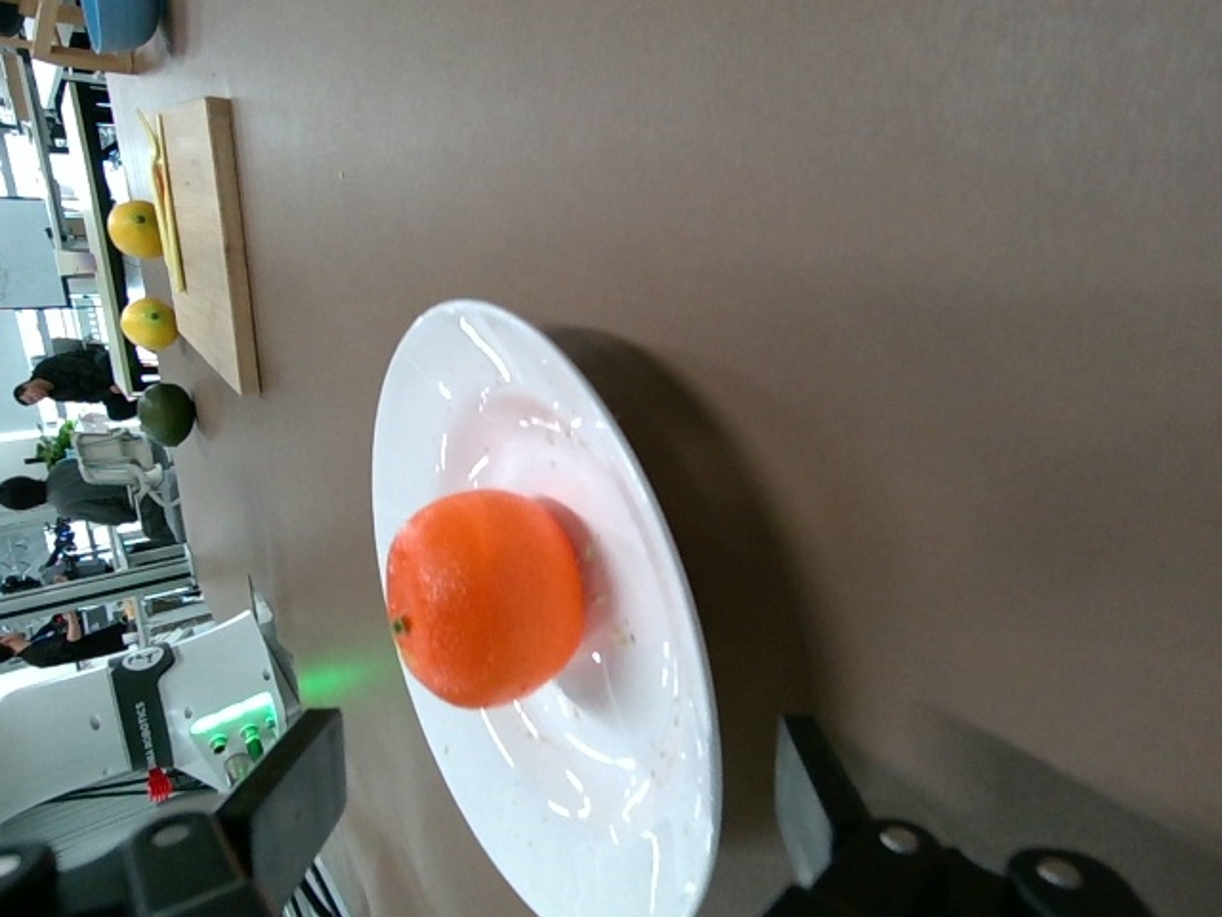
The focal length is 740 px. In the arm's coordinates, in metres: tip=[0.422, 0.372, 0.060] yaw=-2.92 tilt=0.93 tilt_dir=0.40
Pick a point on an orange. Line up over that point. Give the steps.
Orange: pixel (485, 610)
Spot straight below the gripper: (765, 640)
Offset right in the picture ≈ -0.069 m
Offset up in the picture ≈ -0.003 m
Picture right, in the arm's axes = (cos(yaw), sin(yaw)) = (cos(-2.92), sin(-2.92)) = (-0.976, -0.220)
Picture up, in the arm's axes = (-sin(yaw), cos(yaw)) = (0.220, -0.976)
Move = offset right × picture right + offset up × picture up = -0.069 × (-0.976, -0.220) + (-0.003) × (0.220, -0.976) = (0.067, 0.018) m
New position = tip + move = (0.422, 0.372) + (0.067, 0.018) = (0.489, 0.390) m
Distance to move = √(0.067² + 0.018²) = 0.069 m
Lined up before the move (within 0.02 m)? 0.069 ≥ 0.02, so no
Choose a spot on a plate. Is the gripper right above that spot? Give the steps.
Plate: pixel (583, 784)
Spot straight below the gripper: (765, 640)
Offset right in the picture ≈ -0.073 m
Offset up in the picture ≈ -0.086 m
Picture right, in the arm's axes = (cos(yaw), sin(yaw)) = (cos(-2.92), sin(-2.92)) = (-0.976, -0.220)
Picture up, in the arm's axes = (-sin(yaw), cos(yaw)) = (0.220, -0.976)
Move = offset right × picture right + offset up × picture up = -0.073 × (-0.976, -0.220) + (-0.086) × (0.220, -0.976) = (0.052, 0.100) m
New position = tip + move = (0.422, 0.372) + (0.052, 0.100) = (0.474, 0.472) m
Distance to move = √(0.052² + 0.100²) = 0.113 m
Lined up (within 0.02 m)? 0.113 ≥ 0.02, so no
